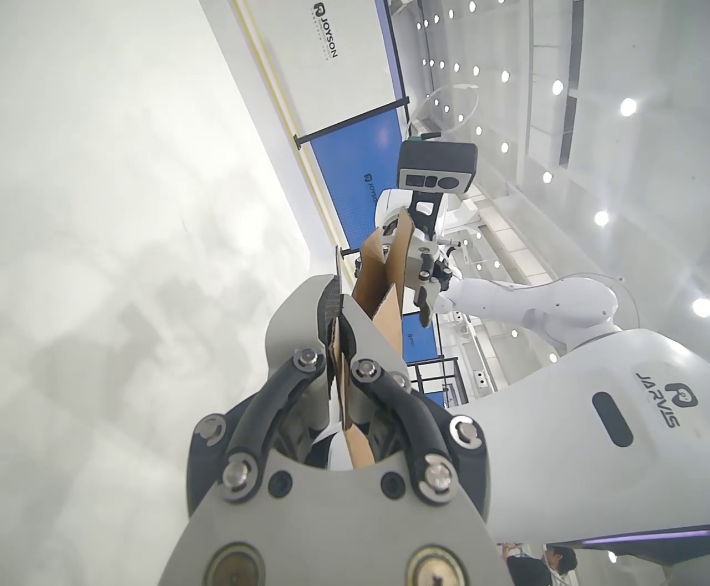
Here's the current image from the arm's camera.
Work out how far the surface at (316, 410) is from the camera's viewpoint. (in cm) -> Roughly 9.1 cm.
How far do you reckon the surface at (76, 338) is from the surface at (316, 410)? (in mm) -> Just about 192 mm.
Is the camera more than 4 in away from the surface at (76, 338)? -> Yes
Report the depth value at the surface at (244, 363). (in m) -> Roughly 0.354 m from the viewpoint.
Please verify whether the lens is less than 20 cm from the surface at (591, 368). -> No
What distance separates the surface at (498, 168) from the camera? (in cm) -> Depth: 563.8 cm.
